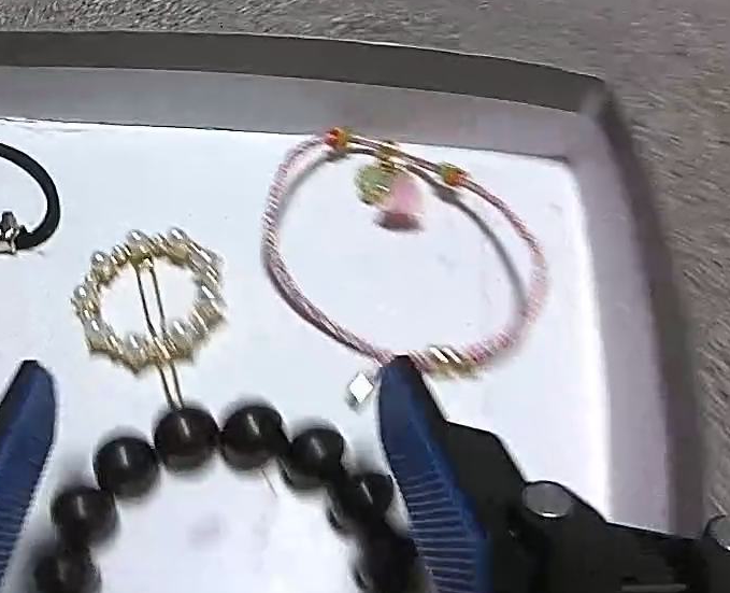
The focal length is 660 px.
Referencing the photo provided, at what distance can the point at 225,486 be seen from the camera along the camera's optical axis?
14.6 centimetres

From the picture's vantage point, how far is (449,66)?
0.18m

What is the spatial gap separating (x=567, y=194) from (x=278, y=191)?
0.296ft

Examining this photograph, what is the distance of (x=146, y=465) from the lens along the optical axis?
0.452 ft

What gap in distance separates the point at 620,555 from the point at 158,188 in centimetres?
16.2

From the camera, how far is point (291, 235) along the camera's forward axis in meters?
0.18

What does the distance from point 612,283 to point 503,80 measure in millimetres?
66

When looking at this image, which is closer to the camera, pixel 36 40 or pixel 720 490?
pixel 720 490

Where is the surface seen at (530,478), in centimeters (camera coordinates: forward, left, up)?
(15.4, -4.1, -4.4)

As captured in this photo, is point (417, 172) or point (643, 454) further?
point (417, 172)

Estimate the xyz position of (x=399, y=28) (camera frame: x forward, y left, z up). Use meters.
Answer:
(0.243, -0.016, 0.103)

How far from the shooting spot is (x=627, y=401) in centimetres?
15.8

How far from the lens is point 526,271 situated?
18.4cm

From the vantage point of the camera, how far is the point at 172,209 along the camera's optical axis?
0.19m

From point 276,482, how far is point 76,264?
84 mm

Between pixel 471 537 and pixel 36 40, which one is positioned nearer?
pixel 471 537

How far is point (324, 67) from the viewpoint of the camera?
186 mm

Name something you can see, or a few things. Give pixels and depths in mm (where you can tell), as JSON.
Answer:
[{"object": "pink cord bracelet", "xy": [408, 250]}, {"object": "white tray", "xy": [606, 196], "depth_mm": 183}, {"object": "pearl ring brooch", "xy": [149, 298]}, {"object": "black bead bracelet", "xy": [230, 583]}]
